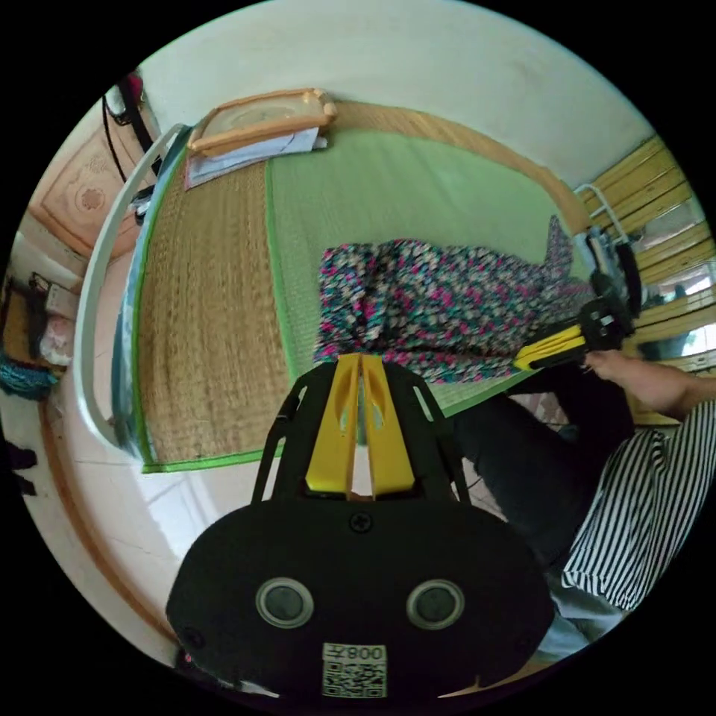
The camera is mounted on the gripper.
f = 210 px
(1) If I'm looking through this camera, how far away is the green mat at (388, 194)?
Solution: about 30.1 centimeters
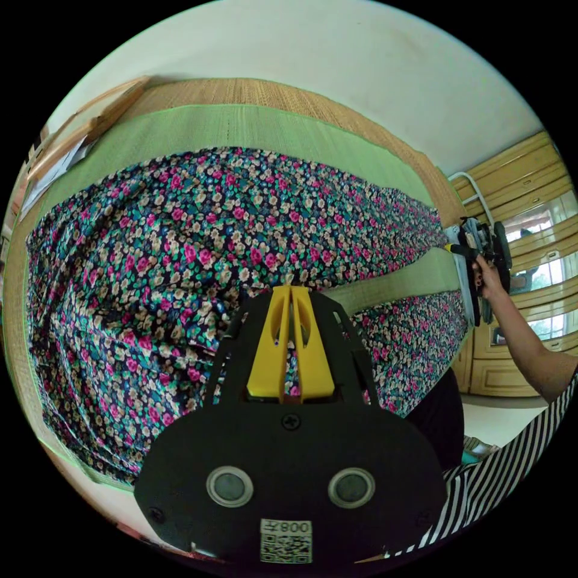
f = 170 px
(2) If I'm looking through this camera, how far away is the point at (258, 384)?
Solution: about 6.3 centimeters
